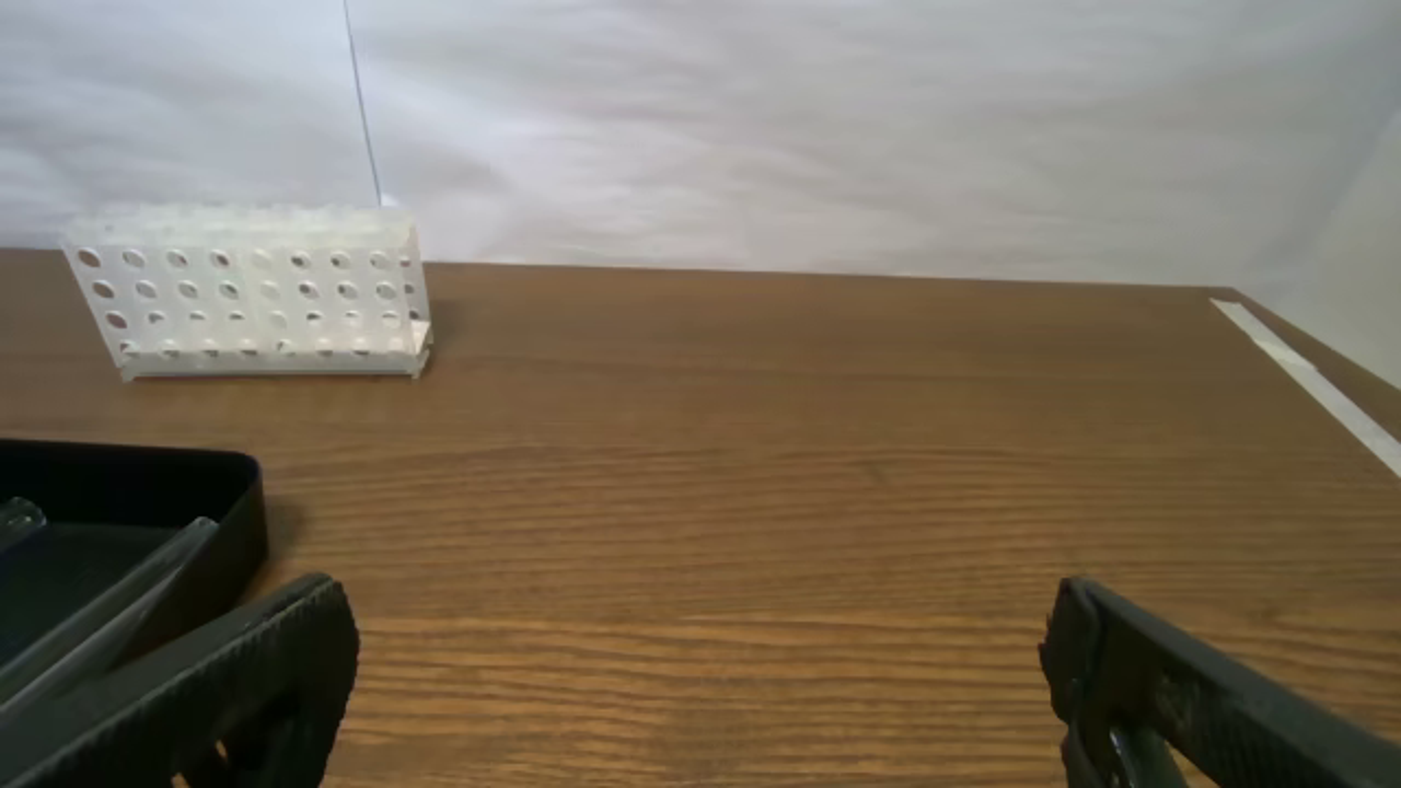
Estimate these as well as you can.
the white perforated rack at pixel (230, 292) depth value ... 42 centimetres.
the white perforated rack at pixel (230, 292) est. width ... 10 centimetres.
